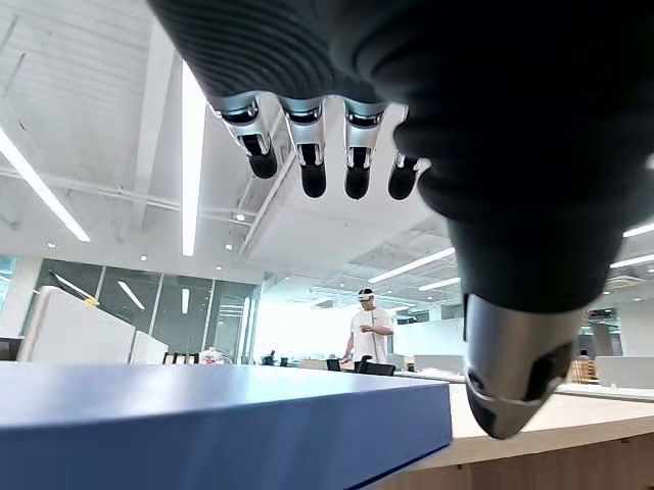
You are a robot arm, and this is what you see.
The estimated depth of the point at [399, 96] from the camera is 6.2 cm.
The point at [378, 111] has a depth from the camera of 12.5 cm.
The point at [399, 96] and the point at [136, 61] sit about 280.3 cm from each other.
